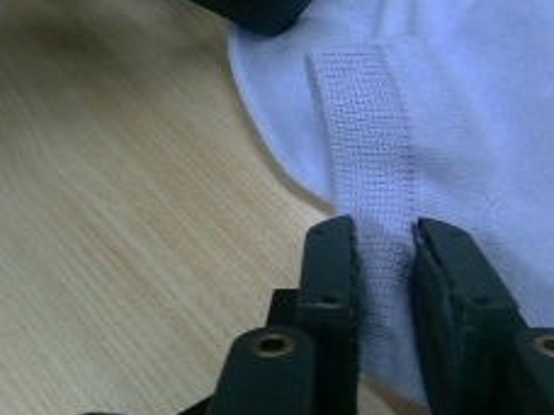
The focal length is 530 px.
Camera distance of point (x=234, y=37)? Answer in a sentence.
It's roughly 5.5 in from the lens.
need distance point (x=348, y=311) to point (x=234, y=37)
Tell me briefly.
About 3.6 in apart.
Would point (x=348, y=311) be farther from the viewpoint than point (x=533, y=47)?
No.
